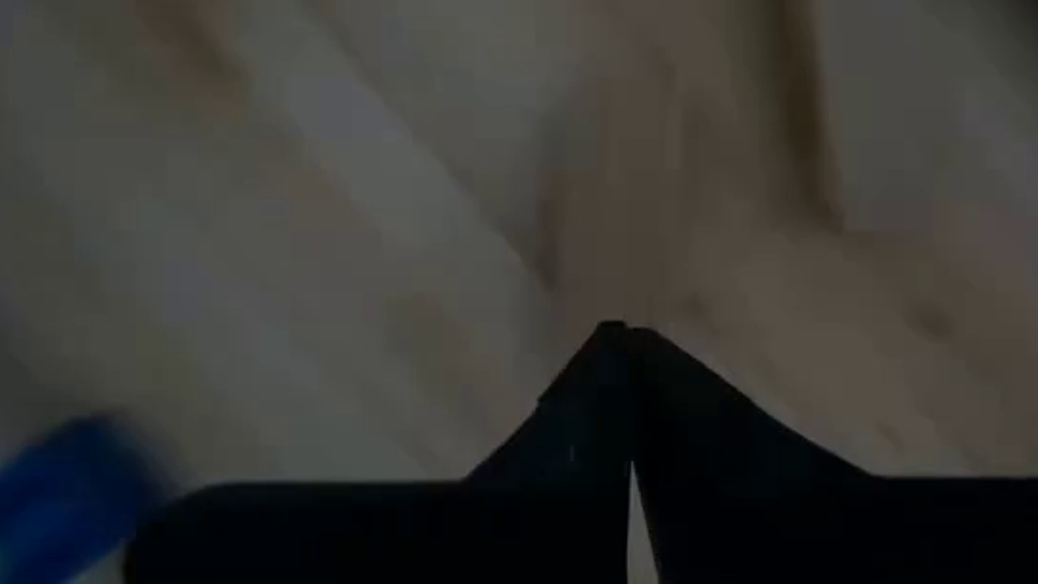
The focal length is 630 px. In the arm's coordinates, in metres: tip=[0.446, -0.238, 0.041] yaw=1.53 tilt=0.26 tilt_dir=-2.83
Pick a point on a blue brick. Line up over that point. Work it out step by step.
Blue brick: at (48, 471)
Spot straight below the gripper: (630, 295)
Gap right in the image ≈ -0.140 m
Gap up in the image ≈ -0.043 m
Image right, in the arm's axes = (cos(yaw), sin(yaw)) = (cos(1.53), sin(1.53)) = (0.041, 0.999)
Image up, in the arm's axes = (-sin(yaw), cos(yaw)) = (-0.999, 0.041)
Move = gap right × image right + gap up × image up = -0.140 × (0.041, 0.999) + (-0.043) × (-0.999, 0.041) = (0.037, -0.142) m
New position = tip + move = (0.446, -0.238) + (0.037, -0.142) = (0.483, -0.380) m
Length of the move = √(0.037² + (-0.142)²) = 0.147 m
Lined up to begin with (within 0.02 m)? 0.147 ≥ 0.02, so no
